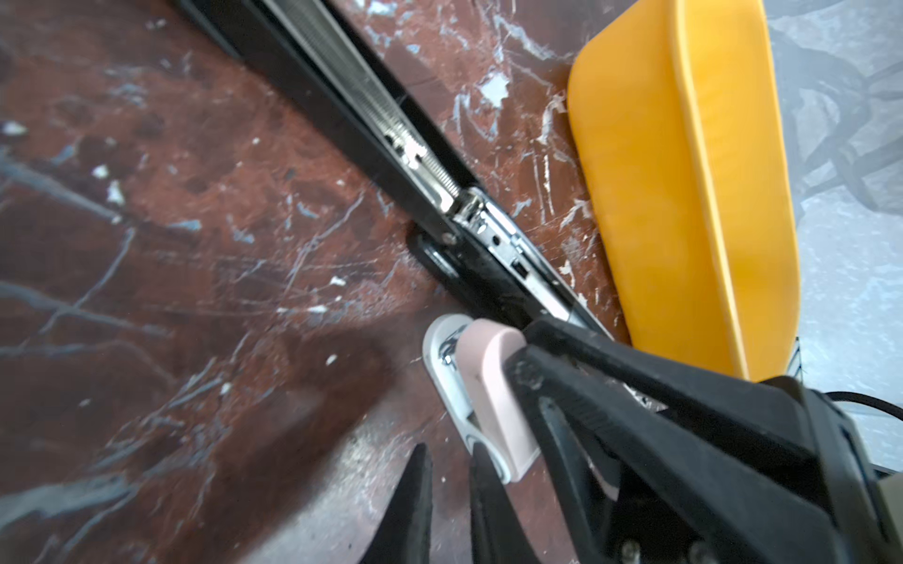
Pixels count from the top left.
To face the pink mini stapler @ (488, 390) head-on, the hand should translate 0.5 inches right and 0.4 inches up.
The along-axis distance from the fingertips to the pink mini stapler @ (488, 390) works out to 0.7 inches.
